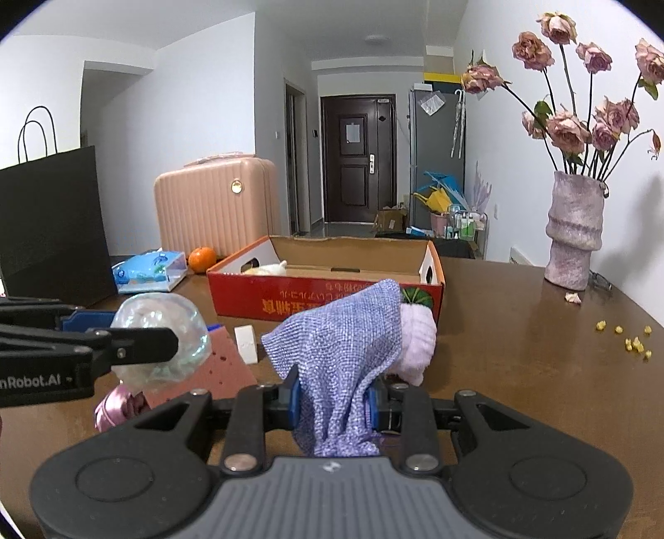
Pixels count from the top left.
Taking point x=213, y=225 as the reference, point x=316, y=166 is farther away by 3.7 m.
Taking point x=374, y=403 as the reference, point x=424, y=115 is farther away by 2.4 m.
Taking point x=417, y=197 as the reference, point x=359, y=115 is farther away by 1.4 m.
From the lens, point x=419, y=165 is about 2.7 m away.
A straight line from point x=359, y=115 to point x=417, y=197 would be 2.3 m long.
